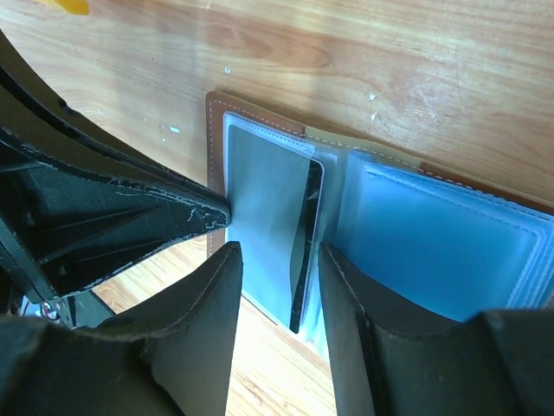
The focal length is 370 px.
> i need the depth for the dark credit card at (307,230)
Around 147 mm
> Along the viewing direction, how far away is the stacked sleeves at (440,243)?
Around 114 mm
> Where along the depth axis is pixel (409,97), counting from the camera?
Around 116 mm
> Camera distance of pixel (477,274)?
Around 109 mm
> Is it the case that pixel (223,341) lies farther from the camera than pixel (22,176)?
No
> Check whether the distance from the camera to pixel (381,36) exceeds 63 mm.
Yes
